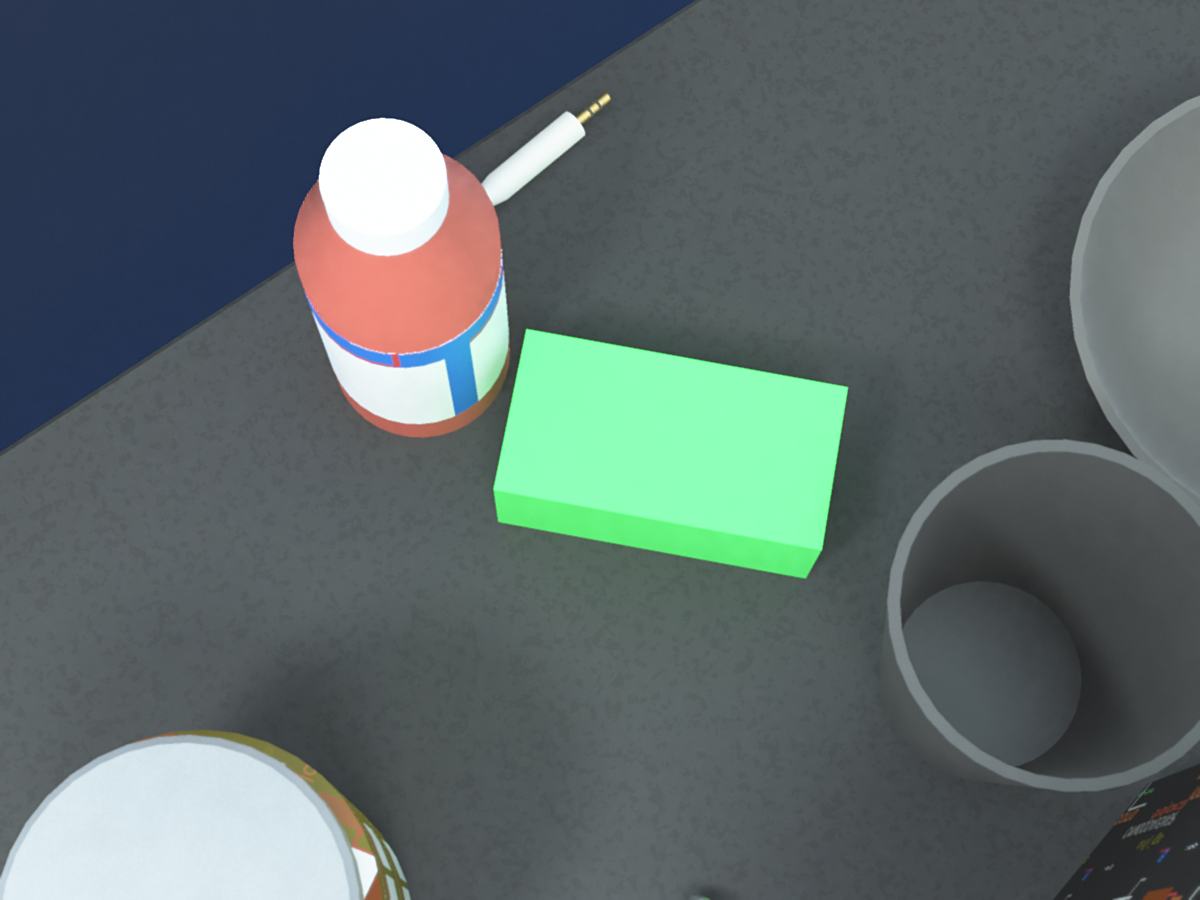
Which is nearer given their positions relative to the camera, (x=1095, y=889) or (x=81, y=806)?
(x=81, y=806)

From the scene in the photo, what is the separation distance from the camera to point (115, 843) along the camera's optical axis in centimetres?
45.6

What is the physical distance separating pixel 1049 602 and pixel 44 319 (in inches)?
20.70

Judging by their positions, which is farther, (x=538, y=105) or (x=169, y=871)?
(x=538, y=105)

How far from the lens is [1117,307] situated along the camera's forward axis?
60.9cm

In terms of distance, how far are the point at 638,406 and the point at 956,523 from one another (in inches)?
3.76

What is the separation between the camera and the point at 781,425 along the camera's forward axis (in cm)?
57.3

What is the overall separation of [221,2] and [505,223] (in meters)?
0.232

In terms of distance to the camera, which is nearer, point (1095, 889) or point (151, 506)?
point (1095, 889)

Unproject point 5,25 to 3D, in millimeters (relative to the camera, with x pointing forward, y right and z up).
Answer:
(720, -209, 149)

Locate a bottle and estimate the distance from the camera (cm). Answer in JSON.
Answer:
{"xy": [405, 279], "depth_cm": 50.5}

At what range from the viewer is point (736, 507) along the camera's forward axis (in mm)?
567

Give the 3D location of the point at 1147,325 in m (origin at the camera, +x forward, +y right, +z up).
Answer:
(0.618, 0.165, 0.038)

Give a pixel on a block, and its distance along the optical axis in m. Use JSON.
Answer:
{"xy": [669, 454], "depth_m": 0.570}

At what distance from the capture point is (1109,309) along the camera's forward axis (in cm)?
60.6

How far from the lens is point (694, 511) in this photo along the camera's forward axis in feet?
1.858

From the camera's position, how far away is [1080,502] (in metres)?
0.533

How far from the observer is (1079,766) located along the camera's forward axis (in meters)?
0.529

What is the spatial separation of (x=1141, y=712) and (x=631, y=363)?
0.167 m
